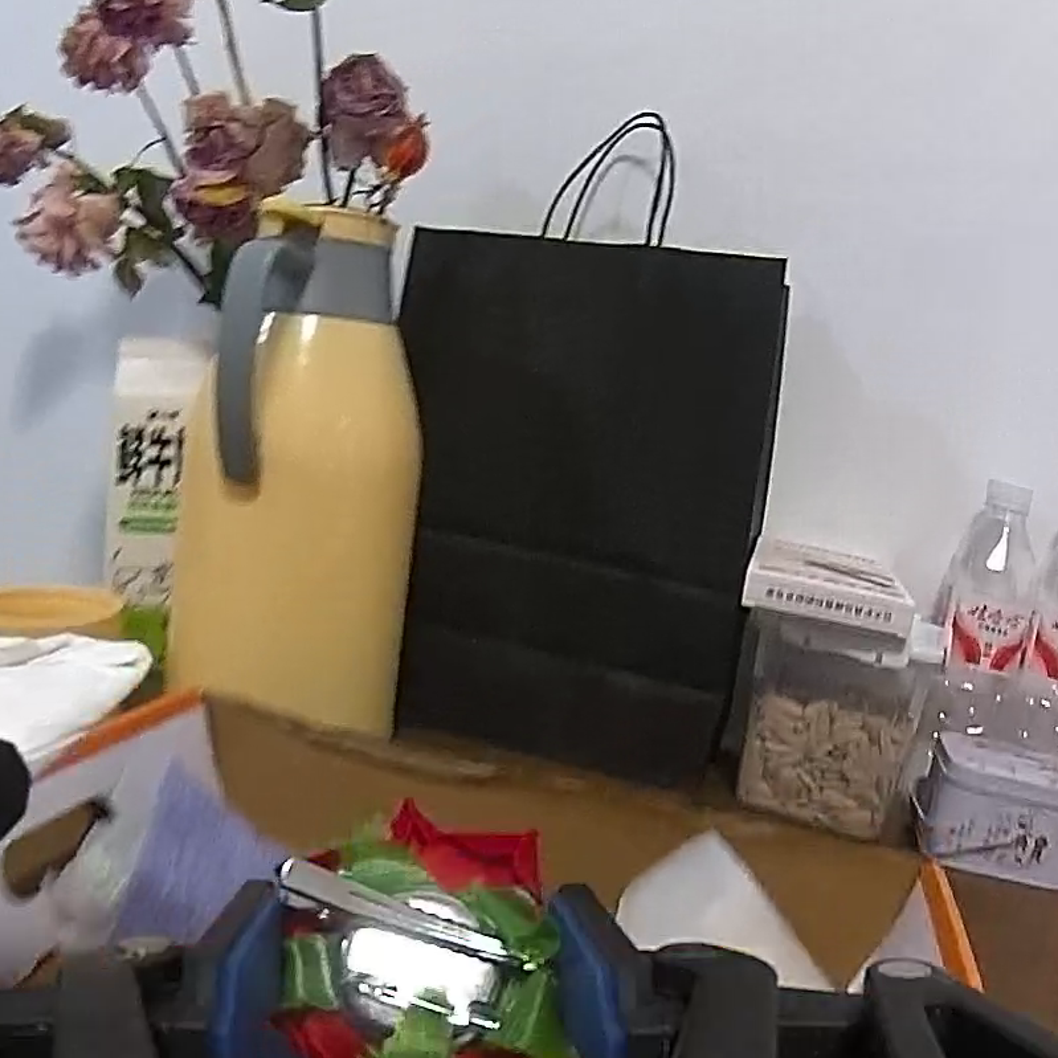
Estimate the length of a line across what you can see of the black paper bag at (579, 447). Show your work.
Physical span ≈ 32.8 cm
Opposite edges: (547, 755), (601, 244)
Span in the image = √((601 - 547)² + (755 - 244)²) = 514 px
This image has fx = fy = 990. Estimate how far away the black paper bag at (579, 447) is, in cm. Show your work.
Distance = focal length × physical span / span in the image = 990 × 32.8 / 514 = 63.2 cm
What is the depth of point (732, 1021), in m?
0.08
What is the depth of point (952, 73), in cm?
52.7
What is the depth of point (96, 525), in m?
0.90
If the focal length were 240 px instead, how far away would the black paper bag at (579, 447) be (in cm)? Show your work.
Distance = focal length × physical span / span in the image = 240 × 32.8 / 514 = 15.3 cm
